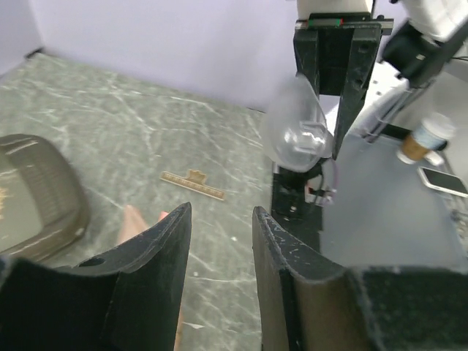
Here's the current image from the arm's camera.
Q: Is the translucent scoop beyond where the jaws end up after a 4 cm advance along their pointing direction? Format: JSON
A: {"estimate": true}
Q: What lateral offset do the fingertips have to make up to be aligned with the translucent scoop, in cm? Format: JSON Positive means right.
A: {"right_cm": 5.5}
